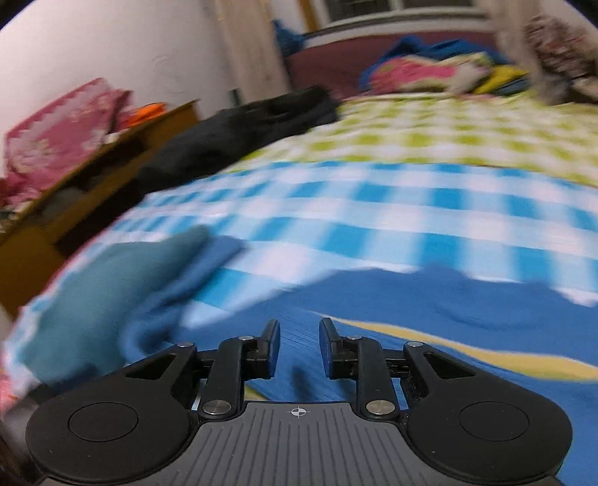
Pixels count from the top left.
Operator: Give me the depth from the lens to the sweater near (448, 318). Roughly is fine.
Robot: 0.19m
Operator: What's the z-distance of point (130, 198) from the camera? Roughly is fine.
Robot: 1.00m
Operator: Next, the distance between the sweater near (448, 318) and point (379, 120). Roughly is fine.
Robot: 0.62m
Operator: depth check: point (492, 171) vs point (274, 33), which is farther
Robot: point (274, 33)
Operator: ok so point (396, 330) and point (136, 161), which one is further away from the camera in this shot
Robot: point (136, 161)
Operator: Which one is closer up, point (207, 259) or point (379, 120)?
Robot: point (207, 259)
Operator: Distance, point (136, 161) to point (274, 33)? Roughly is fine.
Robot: 1.49m
